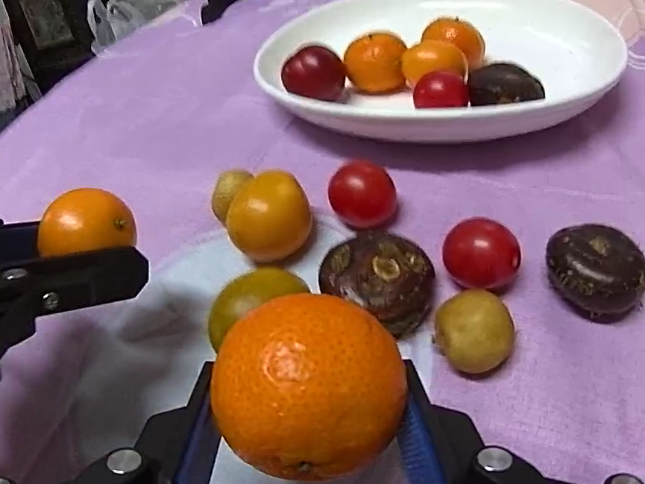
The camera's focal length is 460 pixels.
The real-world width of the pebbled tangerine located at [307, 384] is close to four centimetres.
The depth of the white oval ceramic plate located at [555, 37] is twenty-eight centimetres.
